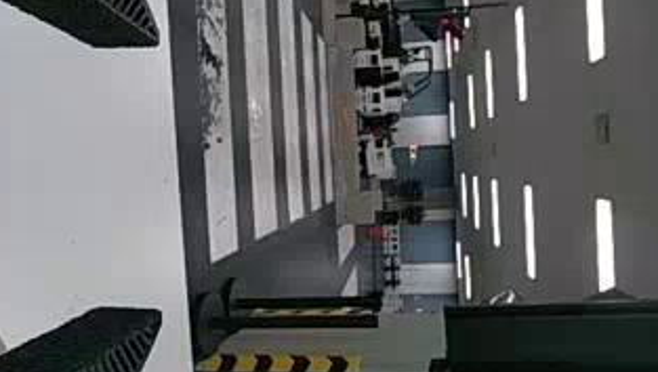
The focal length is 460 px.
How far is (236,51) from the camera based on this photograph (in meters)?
3.010

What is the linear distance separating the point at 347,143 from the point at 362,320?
5.317m

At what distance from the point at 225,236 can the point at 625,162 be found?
117.59 inches

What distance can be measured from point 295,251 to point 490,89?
5.763 m

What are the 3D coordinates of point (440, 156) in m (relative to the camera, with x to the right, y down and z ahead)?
(3.455, -0.921, 14.167)

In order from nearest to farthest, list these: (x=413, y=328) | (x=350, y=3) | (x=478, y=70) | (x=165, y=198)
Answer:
(x=165, y=198) → (x=413, y=328) → (x=350, y=3) → (x=478, y=70)

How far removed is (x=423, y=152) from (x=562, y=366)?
13.121 meters

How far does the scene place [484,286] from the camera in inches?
391.40

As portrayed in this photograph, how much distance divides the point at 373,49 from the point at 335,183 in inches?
143.35

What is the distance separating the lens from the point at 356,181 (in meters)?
7.643

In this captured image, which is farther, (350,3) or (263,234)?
(350,3)

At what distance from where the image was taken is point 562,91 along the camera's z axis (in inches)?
185.32

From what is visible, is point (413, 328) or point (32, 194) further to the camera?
point (413, 328)

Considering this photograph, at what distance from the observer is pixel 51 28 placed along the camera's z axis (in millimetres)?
421

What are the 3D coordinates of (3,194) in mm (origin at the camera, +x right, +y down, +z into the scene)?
(-263, 7, 366)

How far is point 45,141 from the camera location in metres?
0.411

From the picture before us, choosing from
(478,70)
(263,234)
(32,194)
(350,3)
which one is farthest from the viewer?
(478,70)

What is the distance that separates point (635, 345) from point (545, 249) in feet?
14.933

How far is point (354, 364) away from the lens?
7.321 feet

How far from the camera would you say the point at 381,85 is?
365.38 inches

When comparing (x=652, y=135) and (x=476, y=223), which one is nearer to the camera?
(x=652, y=135)

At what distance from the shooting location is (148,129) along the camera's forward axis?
57.3 cm

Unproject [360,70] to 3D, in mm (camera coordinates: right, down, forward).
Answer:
(634, -2334, 9149)
